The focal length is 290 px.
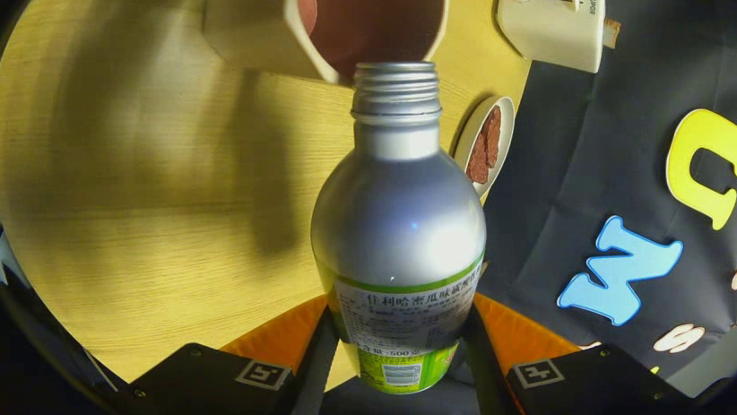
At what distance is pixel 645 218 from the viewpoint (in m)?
0.48

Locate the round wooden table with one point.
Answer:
(128, 187)

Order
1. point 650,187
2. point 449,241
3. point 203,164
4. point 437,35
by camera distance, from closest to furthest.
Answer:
point 449,241 → point 437,35 → point 203,164 → point 650,187

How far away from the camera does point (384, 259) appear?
83mm

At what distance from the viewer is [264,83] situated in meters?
0.19

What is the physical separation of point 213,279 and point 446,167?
24.5cm

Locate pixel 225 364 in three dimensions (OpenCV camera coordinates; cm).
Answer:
(-5.0, 6.1, 7.7)

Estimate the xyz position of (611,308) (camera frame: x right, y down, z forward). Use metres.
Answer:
(0.654, 0.353, 0.565)

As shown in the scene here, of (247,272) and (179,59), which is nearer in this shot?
(179,59)

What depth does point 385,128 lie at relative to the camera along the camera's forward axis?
0.261 feet

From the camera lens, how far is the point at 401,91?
7.5 cm

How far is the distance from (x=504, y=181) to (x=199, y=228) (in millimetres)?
708

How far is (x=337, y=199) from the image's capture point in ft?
0.29

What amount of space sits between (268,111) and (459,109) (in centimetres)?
28.0

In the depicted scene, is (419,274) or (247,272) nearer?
(419,274)

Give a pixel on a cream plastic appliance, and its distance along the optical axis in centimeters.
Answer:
[554, 19], 26.2 centimeters

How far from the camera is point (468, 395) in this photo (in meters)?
0.73

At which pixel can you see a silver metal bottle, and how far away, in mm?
(397, 223), 81 mm

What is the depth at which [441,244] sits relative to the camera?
3.26 inches

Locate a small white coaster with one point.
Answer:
(485, 142)

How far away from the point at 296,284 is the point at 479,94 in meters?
0.40
